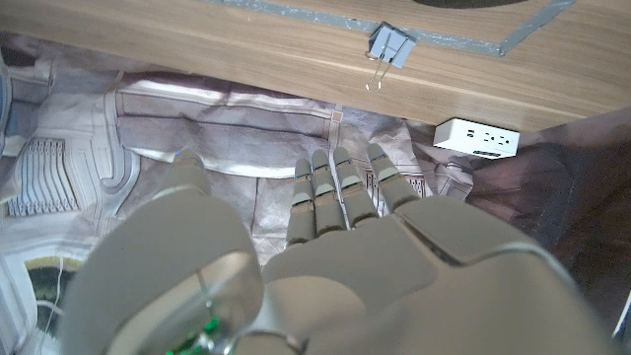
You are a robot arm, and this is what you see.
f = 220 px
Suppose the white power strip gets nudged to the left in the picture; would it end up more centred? Yes.
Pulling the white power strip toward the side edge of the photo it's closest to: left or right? Right.
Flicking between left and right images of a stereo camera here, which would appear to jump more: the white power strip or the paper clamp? The paper clamp.
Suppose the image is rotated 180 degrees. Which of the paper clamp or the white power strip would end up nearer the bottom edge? The paper clamp.
